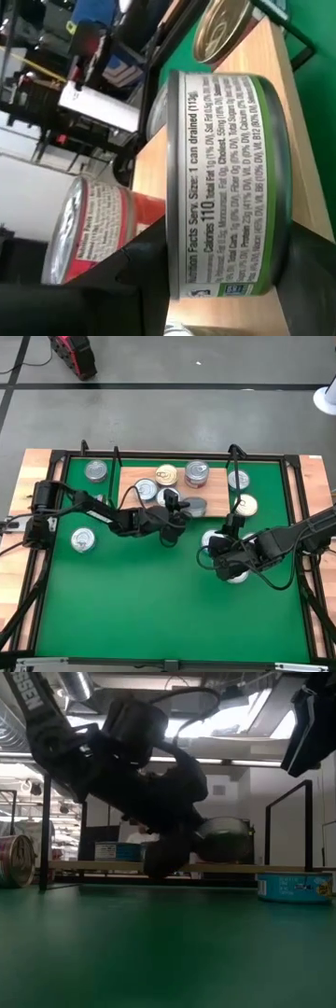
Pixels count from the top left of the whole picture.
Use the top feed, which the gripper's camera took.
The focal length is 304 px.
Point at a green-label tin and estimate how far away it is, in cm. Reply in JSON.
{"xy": [223, 186], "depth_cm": 7.9}
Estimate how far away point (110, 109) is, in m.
1.86
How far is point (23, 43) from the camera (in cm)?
331.3
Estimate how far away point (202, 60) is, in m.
0.26
